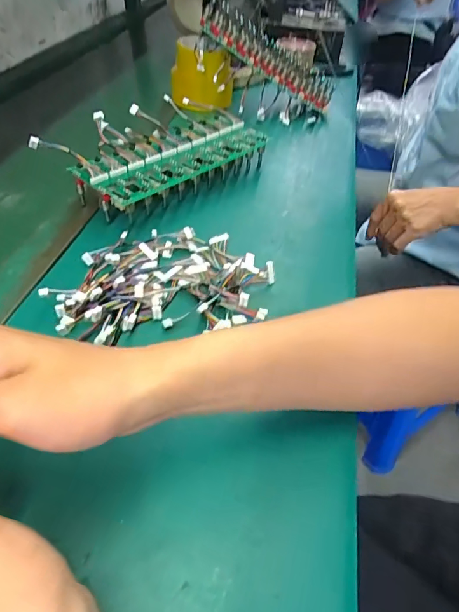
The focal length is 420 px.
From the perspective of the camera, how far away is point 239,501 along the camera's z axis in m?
0.274

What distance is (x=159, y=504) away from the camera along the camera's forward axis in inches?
10.54

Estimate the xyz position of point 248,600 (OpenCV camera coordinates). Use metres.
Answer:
(0.010, 0.163, 0.235)

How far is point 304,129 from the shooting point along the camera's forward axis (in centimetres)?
71.3

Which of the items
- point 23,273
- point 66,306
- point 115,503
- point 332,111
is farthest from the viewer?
point 332,111

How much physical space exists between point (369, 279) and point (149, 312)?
0.446m

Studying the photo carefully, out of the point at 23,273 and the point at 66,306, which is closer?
the point at 66,306

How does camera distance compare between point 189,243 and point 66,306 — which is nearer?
point 66,306

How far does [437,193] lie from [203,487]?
0.475m

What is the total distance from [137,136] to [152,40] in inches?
46.38

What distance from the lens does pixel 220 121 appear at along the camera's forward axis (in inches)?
23.68

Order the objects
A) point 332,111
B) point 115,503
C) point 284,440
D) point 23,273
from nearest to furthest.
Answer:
1. point 115,503
2. point 284,440
3. point 23,273
4. point 332,111

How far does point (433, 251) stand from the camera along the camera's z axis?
0.678 m

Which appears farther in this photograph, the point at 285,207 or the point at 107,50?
the point at 107,50

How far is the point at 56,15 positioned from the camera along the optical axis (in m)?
1.059

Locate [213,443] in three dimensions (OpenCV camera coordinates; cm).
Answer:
(-1.1, 9.7, 29.9)

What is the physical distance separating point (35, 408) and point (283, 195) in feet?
1.431

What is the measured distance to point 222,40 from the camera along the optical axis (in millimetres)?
664

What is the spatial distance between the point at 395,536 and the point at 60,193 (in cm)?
50.9

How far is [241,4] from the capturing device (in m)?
0.829

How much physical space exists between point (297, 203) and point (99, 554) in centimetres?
43.2

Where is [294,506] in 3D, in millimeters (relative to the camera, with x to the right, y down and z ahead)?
(43, 130, 275)

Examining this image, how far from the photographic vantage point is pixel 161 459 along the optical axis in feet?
0.935
